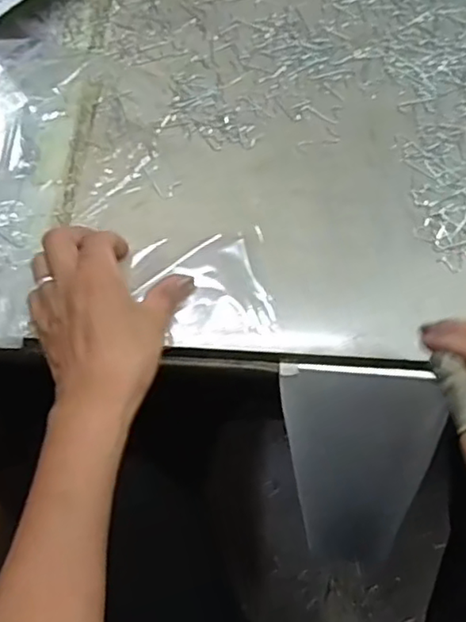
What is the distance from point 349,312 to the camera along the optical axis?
1.446ft

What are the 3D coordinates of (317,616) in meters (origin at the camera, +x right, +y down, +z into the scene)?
(0.139, 0.500, 1.016)

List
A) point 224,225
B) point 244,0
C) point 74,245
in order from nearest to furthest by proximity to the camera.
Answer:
point 74,245 < point 224,225 < point 244,0

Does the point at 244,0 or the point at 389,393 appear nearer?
the point at 389,393

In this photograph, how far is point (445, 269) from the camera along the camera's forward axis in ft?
1.474

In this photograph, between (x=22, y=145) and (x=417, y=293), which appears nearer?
(x=417, y=293)

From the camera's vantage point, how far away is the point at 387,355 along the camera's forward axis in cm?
42.4

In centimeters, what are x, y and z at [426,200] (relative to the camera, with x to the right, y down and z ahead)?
(14.6, -8.3, 47.1)

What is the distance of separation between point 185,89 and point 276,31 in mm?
101

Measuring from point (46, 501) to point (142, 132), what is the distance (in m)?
0.302

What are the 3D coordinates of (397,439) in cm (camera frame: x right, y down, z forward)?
(12.5, 9.7, 47.3)

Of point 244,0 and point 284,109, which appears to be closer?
point 284,109

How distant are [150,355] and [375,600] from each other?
32.29 inches

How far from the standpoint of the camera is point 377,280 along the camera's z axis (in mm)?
449

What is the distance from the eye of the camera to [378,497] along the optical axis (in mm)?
482

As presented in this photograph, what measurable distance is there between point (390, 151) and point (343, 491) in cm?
26.7

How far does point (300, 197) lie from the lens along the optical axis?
47.9 centimetres

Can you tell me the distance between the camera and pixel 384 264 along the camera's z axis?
453 millimetres

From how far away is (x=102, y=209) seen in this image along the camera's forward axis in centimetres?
48.5

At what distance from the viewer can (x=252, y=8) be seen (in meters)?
0.570

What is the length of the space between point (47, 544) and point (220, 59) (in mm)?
407

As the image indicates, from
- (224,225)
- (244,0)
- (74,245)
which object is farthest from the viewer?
(244,0)
